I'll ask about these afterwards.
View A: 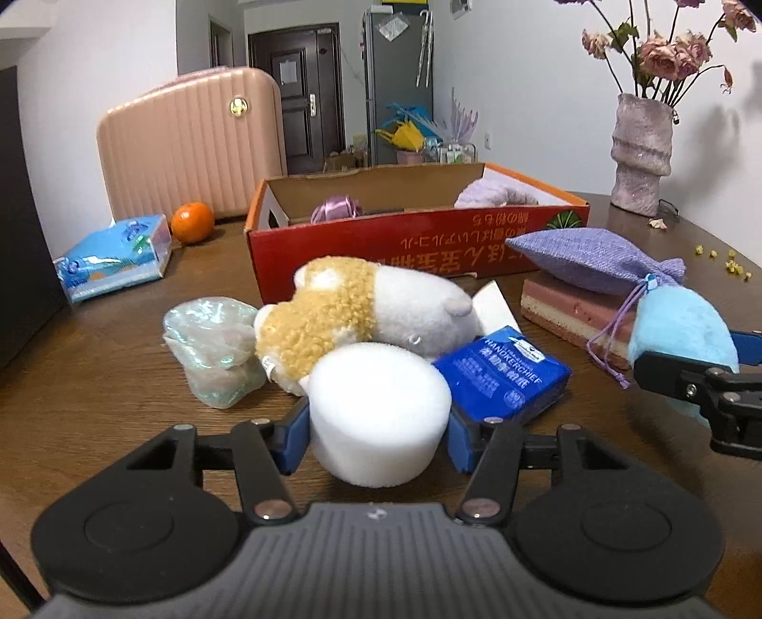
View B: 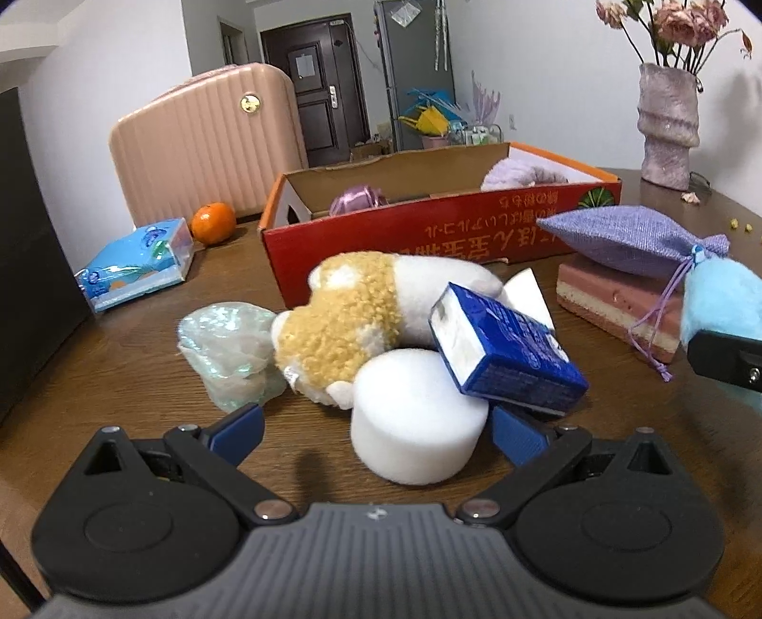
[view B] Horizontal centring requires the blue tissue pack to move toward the left.
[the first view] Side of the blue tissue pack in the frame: left.
